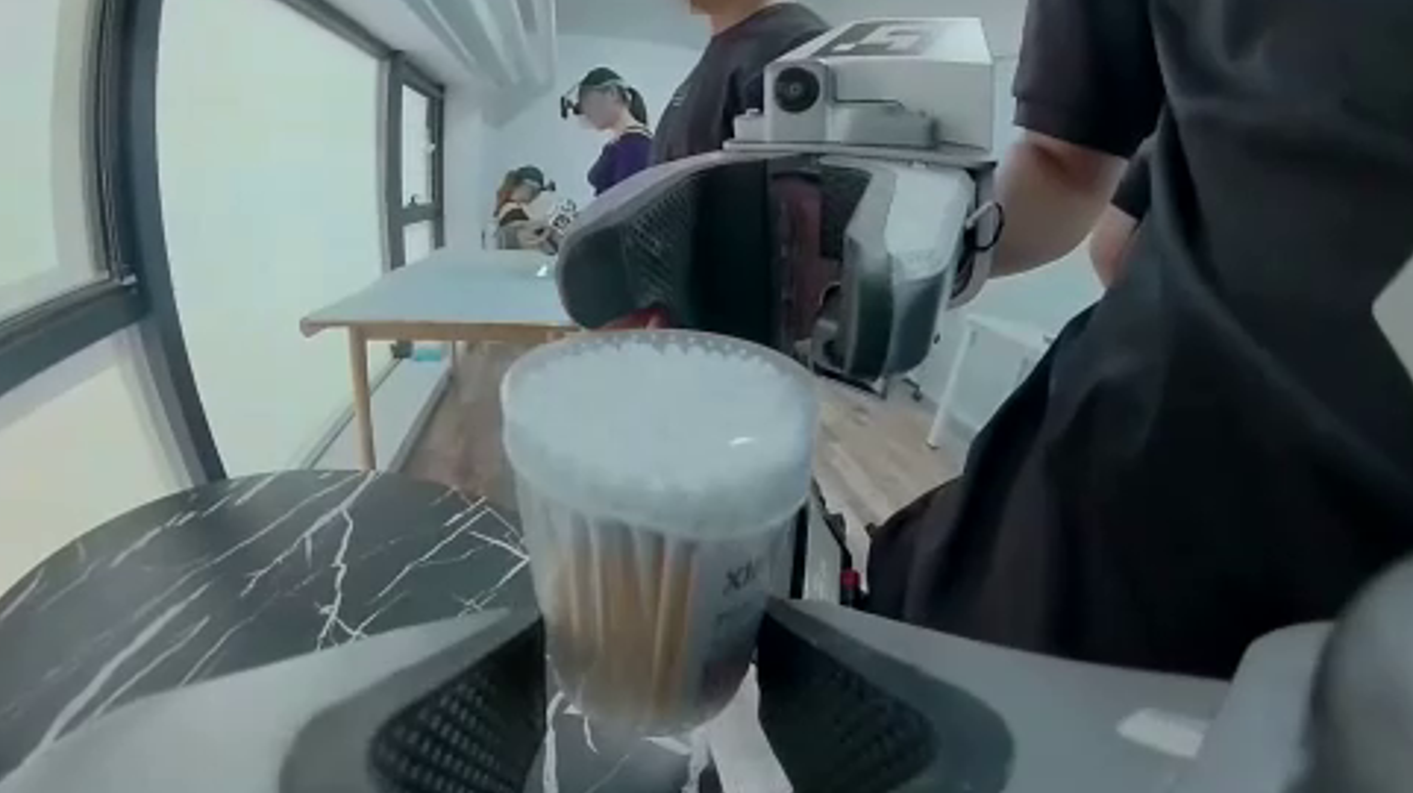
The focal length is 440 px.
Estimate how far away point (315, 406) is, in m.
1.483
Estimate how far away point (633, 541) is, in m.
0.077
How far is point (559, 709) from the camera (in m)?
0.298
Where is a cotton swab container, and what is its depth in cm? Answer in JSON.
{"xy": [662, 450], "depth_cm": 8.0}
